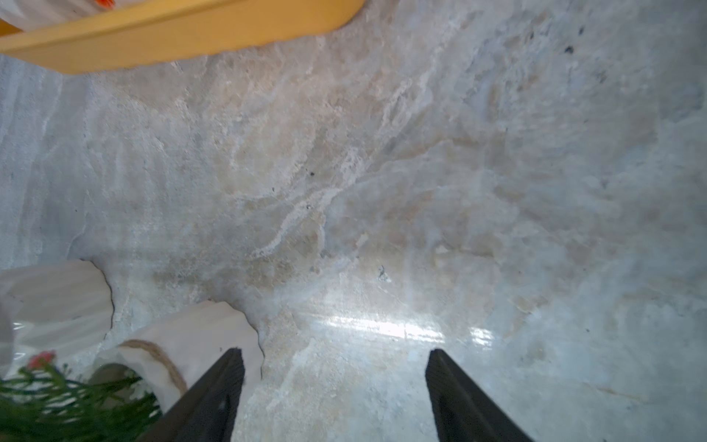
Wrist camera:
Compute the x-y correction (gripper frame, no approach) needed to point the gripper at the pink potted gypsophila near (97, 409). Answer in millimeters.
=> 161 mm to the left, 91 mm down.
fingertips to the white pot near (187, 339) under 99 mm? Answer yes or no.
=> No.
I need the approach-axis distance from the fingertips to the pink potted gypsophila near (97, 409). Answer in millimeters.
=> 31 mm.
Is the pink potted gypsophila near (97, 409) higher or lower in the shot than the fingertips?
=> Lower.
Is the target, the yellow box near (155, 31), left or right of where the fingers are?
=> Left.
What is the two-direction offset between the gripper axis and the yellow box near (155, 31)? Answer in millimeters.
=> 131 mm to the left, 122 mm up.
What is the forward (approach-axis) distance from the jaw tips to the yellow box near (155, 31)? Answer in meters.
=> 0.149 m.
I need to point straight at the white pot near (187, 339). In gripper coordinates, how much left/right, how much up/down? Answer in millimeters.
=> 116 mm to the left, 73 mm down.
